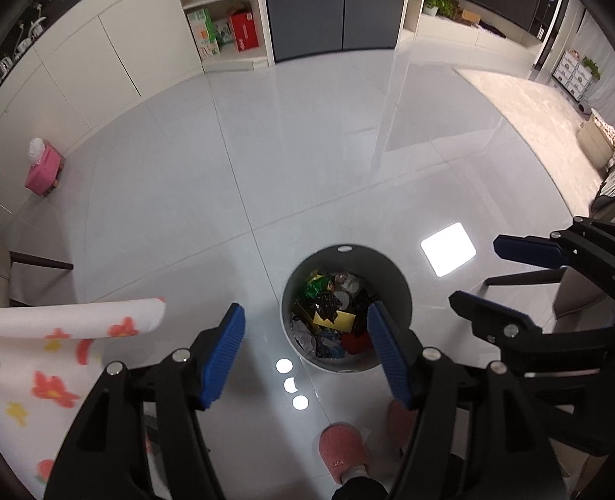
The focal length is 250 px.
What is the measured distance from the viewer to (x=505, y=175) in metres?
0.782

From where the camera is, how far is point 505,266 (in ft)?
2.126

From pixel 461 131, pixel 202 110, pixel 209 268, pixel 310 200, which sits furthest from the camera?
pixel 202 110

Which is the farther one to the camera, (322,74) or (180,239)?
(322,74)

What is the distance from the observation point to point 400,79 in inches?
39.33

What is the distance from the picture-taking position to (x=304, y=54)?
3.479ft

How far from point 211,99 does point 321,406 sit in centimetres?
133.9

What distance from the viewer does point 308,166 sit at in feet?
2.620

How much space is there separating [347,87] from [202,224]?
89.6cm

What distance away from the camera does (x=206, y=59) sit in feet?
3.459

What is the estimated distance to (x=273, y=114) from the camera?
2.962 feet

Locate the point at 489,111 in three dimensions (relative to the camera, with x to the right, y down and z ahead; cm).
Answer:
(105.8, -79.7, 94.1)

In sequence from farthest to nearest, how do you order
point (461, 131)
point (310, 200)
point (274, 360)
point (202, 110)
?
point (202, 110) > point (461, 131) > point (310, 200) > point (274, 360)

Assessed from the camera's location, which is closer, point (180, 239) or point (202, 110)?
point (180, 239)

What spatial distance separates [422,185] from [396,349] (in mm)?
814

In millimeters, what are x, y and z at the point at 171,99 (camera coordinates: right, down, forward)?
(-757, -835, 1016)

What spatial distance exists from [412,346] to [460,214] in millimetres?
821

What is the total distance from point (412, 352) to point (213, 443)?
2.459ft

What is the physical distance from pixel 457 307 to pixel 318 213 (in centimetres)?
64.1

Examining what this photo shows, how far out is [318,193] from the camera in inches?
29.94

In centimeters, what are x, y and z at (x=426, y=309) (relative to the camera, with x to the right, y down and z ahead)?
(34.0, 16.9, 62.5)

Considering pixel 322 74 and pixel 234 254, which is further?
pixel 322 74

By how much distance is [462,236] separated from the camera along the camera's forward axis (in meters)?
0.695
